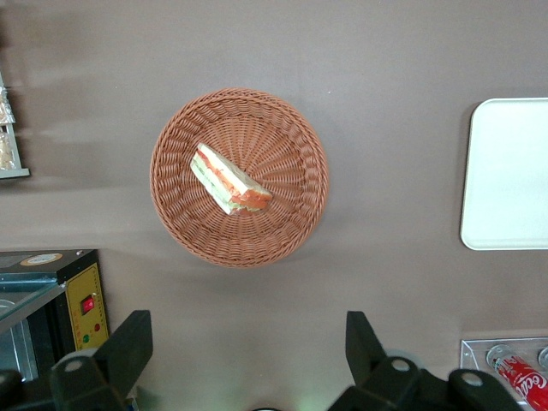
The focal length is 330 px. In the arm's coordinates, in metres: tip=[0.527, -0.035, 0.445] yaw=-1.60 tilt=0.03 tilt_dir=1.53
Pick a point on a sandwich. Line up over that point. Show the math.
Sandwich: pixel (229, 180)
Where the gripper would land: (276, 199)
Gap right in the image ≈ -0.065 m
Gap up in the image ≈ 0.041 m
Image right, in the arm's axes = (cos(yaw), sin(yaw)) = (cos(-1.60), sin(-1.60)) = (-0.029, -1.000)
Image up, in the arm's axes = (-sin(yaw), cos(yaw)) = (1.000, -0.029)
Move = gap right * image right + gap up * image up = -0.065 * (-0.029, -1.000) + 0.041 * (1.000, -0.029) = (0.043, 0.064) m
Goal = tip + move = (0.527, -0.035) + (0.043, 0.064) = (0.570, 0.029) m
Distance to move = sqrt(0.043^2 + 0.064^2) = 0.077 m
Already lined up (within 0.02 m)? 0.077 >= 0.02, so no
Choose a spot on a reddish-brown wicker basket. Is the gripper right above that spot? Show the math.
Reddish-brown wicker basket: pixel (291, 145)
Where the gripper would land: (276, 199)
Gap right in the image ≈ 0.028 m
Gap up in the image ≈ 0.094 m
Image right, in the arm's axes = (cos(yaw), sin(yaw)) = (cos(-1.60), sin(-1.60)) = (-0.029, -1.000)
Image up, in the arm's axes = (-sin(yaw), cos(yaw)) = (1.000, -0.029)
Move = gap right * image right + gap up * image up = 0.028 * (-0.029, -1.000) + 0.094 * (1.000, -0.029) = (0.093, -0.031) m
Goal = tip + move = (0.527, -0.035) + (0.093, -0.031) = (0.620, -0.066) m
Distance to move = sqrt(0.093^2 + (-0.031)^2) = 0.098 m
Lined up (within 0.02 m)? 0.098 >= 0.02, so no
